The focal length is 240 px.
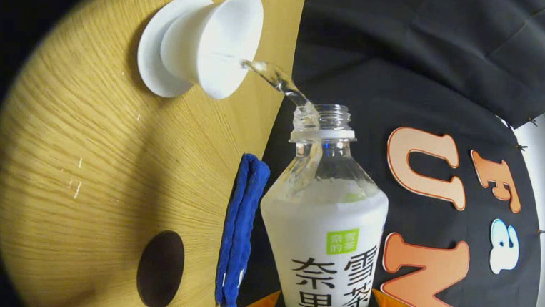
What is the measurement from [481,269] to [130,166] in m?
0.838

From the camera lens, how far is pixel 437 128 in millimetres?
650

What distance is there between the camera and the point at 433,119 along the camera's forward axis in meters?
0.668

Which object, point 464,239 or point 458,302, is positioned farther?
point 464,239

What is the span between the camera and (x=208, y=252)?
1.065 ft

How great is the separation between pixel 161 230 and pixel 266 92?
0.376 meters

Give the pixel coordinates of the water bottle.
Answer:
[326, 253]

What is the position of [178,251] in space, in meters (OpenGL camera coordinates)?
(-0.112, -0.116, -0.223)

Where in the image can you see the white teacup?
(216, 46)

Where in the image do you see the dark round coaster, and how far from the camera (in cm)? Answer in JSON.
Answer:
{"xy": [159, 268], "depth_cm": 17.8}

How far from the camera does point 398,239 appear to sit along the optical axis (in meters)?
0.463

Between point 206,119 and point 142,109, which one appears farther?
point 206,119

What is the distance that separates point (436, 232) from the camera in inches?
18.25

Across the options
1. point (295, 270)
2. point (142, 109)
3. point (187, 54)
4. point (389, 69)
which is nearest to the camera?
point (295, 270)

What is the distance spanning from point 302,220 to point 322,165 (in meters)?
0.026

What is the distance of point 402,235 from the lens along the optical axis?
0.467 meters

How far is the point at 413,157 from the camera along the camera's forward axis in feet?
1.940

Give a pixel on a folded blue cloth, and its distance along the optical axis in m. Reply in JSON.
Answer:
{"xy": [237, 232], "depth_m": 0.417}

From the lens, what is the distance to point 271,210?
0.275 feet

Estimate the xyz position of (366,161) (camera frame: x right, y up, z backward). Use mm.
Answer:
(256, -20, -587)

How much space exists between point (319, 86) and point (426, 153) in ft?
1.382
